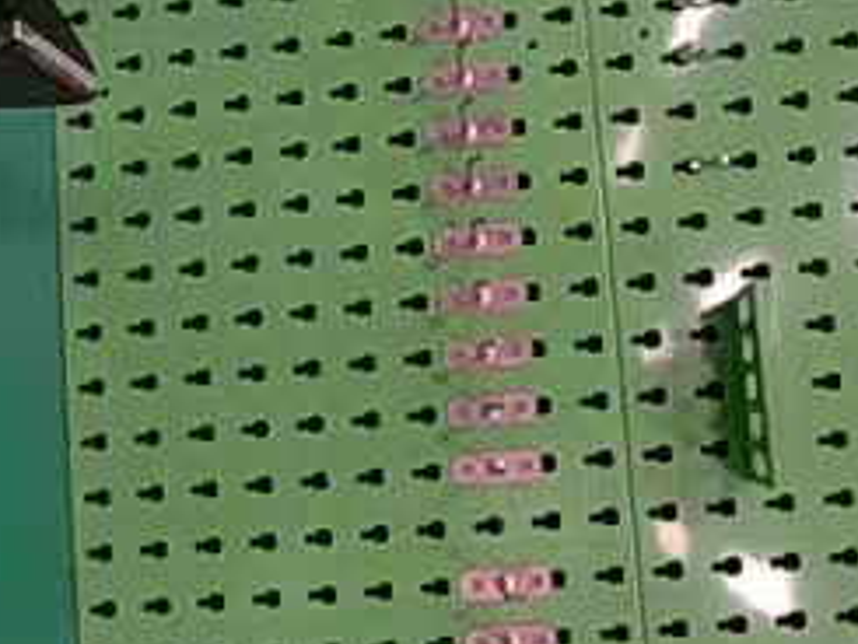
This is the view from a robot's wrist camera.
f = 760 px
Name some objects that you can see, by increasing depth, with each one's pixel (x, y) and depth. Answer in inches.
- pink plastic connector: [485, 586]; 25.5 in
- pink plastic connector: [492, 467]; 25.8 in
- pink plastic connector: [506, 407]; 25.8 in
- pink plastic connector: [502, 351]; 26.0 in
- pink plastic connector: [506, 292]; 26.2 in
- pink plastic connector: [478, 239]; 26.3 in
- pink plastic connector: [471, 187]; 26.4 in
- pink plastic connector: [481, 131]; 26.5 in
- pink plastic connector: [457, 78]; 26.6 in
- pink plastic connector: [471, 26]; 26.7 in

